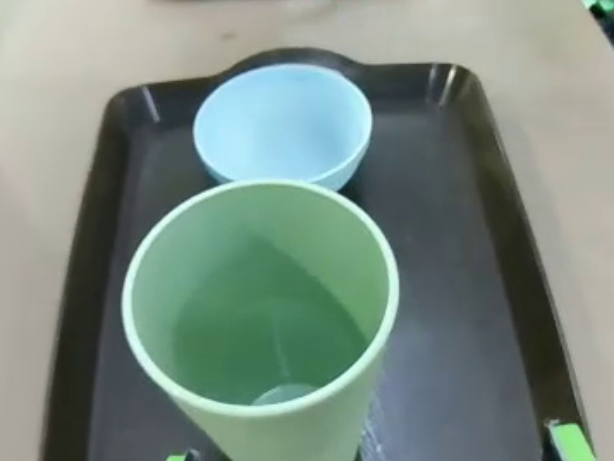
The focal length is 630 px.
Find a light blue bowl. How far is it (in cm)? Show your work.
Location: (293, 121)
Edge pixels: (197, 117), (370, 131)
Span in pixels = √((370 - 197)² + (131 - 117)²) = 174 px
Physical span ≈ 11.3 cm
Distance = focal length · physical span / span in pixels = 630 · 11.3 / 174 = 40.9 cm
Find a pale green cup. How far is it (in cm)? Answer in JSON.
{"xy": [258, 301], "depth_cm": 26.4}
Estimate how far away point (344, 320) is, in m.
0.27
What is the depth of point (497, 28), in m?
0.55
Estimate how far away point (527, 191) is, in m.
0.43
